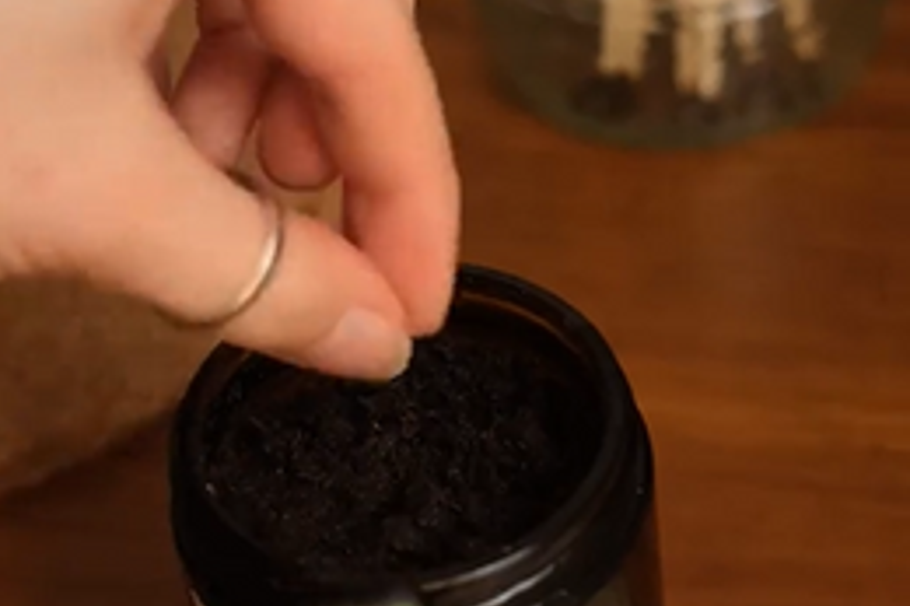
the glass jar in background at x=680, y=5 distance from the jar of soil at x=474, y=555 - 20 centimeters
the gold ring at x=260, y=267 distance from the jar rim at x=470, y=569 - 5 centimeters
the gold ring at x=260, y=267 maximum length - 2 centimeters
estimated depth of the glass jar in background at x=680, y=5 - 63 centimeters
